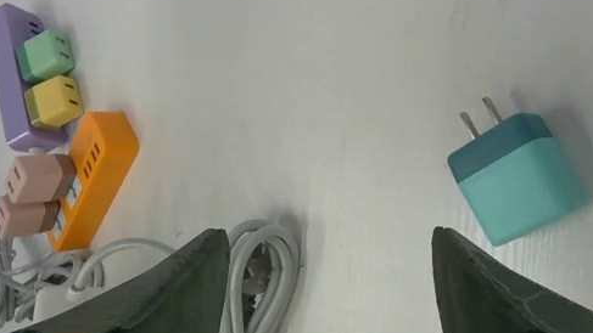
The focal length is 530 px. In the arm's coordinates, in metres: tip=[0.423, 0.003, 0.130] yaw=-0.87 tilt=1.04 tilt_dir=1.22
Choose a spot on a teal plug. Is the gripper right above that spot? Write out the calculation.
Teal plug: at (516, 179)
Spot straight below the gripper: (479, 209)
Offset right in the picture ≈ 0.016 m
Offset up in the picture ≈ 0.014 m
Picture right, in the arm's axes = (cos(yaw), sin(yaw)) = (cos(-0.87), sin(-0.87)) = (0.645, -0.764)
Picture up, in the arm's axes = (-sin(yaw), cos(yaw)) = (0.764, 0.645)
Move = offset right × picture right + offset up × picture up = 0.016 × (0.645, -0.764) + 0.014 × (0.764, 0.645) = (0.021, -0.003) m
Goal = tip + move = (0.423, 0.003) + (0.021, -0.003) = (0.444, 0.000) m
Distance to move = √(0.021² + (-0.003)²) = 0.021 m
Lined up (within 0.02 m)? 0.021 ≥ 0.02, so no
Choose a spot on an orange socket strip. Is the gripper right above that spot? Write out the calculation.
Orange socket strip: at (105, 145)
Spot straight below the gripper: (479, 209)
Offset right in the picture ≈ -0.334 m
Offset up in the picture ≈ 0.033 m
Picture right, in the arm's axes = (cos(yaw), sin(yaw)) = (cos(-0.87), sin(-0.87)) = (0.645, -0.764)
Picture up, in the arm's axes = (-sin(yaw), cos(yaw)) = (0.764, 0.645)
Move = offset right × picture right + offset up × picture up = -0.334 × (0.645, -0.764) + 0.033 × (0.764, 0.645) = (-0.190, 0.276) m
Goal = tip + move = (0.423, 0.003) + (-0.190, 0.276) = (0.233, 0.279) m
Distance to move = √((-0.190)² + 0.276²) = 0.335 m
Lined up (within 0.02 m)? 0.335 ≥ 0.02, so no
